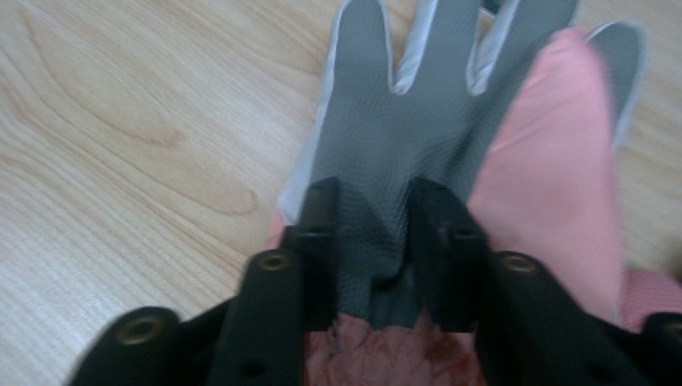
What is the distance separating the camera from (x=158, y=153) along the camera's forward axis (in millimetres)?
134

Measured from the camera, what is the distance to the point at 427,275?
0.274 ft

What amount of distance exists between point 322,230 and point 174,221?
7.7 cm

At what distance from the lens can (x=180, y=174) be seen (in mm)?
132

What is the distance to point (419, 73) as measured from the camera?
103mm

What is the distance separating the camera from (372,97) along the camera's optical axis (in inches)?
3.83

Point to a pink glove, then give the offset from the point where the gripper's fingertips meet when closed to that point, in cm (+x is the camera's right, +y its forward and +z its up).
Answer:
(555, 169), offset (5.4, -1.2, 1.3)

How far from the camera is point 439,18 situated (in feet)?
0.389

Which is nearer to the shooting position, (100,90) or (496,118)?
(496,118)

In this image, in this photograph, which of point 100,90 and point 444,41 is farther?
point 100,90

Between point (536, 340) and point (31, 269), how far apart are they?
15.0cm

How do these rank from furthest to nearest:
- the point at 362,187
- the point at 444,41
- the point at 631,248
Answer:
1. the point at 631,248
2. the point at 444,41
3. the point at 362,187

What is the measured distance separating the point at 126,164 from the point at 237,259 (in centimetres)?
5.7

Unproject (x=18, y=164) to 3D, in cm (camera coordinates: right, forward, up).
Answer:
(-12.0, 12.9, 1.0)

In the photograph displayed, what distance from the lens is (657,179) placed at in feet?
0.473

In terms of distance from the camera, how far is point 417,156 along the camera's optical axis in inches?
3.79

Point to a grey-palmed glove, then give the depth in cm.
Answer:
(419, 103), 9.8 cm

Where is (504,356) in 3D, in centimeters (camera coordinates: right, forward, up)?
(2.9, 6.1, -2.9)

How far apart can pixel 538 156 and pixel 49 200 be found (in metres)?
0.166
